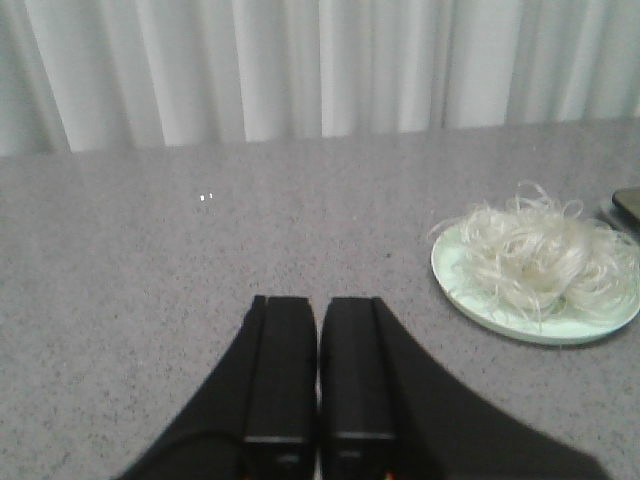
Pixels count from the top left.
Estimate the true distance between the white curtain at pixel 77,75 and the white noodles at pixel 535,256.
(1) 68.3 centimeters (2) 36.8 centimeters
(1) 68.3 centimeters
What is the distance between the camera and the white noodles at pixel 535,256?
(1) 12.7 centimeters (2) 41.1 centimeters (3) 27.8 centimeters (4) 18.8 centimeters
(2) 41.1 centimeters
